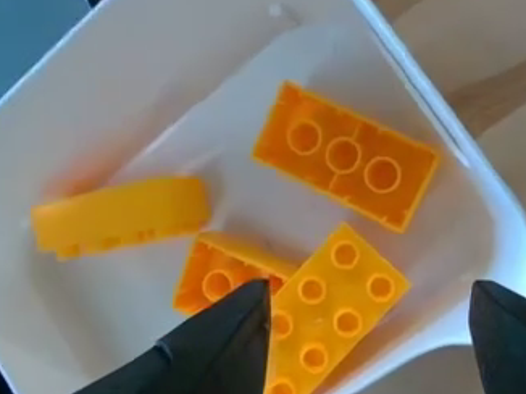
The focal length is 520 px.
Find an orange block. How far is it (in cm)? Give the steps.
Position in the image: (325, 146)
Opposite edges: (269, 121), (424, 194)
Span in the image = sqrt((424 - 269)^2 + (194 - 121)^2) = 171 px
Physical span: about 6.3 cm
Depth = focal length * physical span / span in the image = 520 * 6.3 / 171 = 19.2 cm
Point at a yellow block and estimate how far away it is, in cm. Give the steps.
Position in the image: (139, 212)
Opposite edges: (36, 234), (204, 198)
Span in the image = sqrt((204 - 36)^2 + (234 - 198)^2) = 172 px
Physical span: about 7.0 cm
Depth = focal length * physical span / span in the image = 520 * 7.0 / 172 = 21.2 cm
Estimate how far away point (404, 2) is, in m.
0.21
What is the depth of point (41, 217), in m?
0.21
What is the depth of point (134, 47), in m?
0.17
